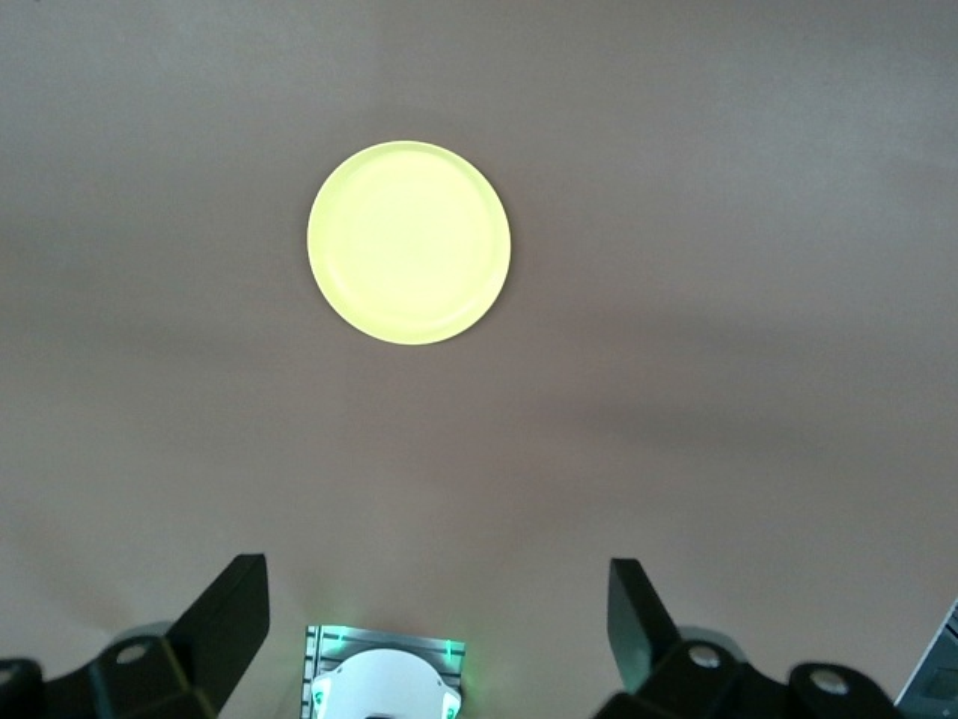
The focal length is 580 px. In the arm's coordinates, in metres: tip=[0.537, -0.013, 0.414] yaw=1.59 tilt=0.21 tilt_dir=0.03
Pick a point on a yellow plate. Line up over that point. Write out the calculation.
Yellow plate: pixel (407, 235)
Where the gripper would land: (465, 286)
Error right in the picture ≈ -0.053 m
Error up in the picture ≈ 0.049 m
Picture right, in the arm's axes = (cos(yaw), sin(yaw)) = (cos(1.59), sin(1.59)) = (-0.019, 1.000)
Picture up, in the arm's axes = (-sin(yaw), cos(yaw)) = (-1.000, -0.019)
Move = error right · picture right + error up · picture up = -0.053 · (-0.019, 1.000) + 0.049 · (-1.000, -0.019) = (-0.048, -0.054) m
New position = tip + move = (0.537, -0.013) + (-0.048, -0.054) = (0.489, -0.067) m
Length of the move = √((-0.048)² + (-0.054)²) = 0.072 m
Lined up to begin with (within 0.02 m)? 0.072 ≥ 0.02, so no
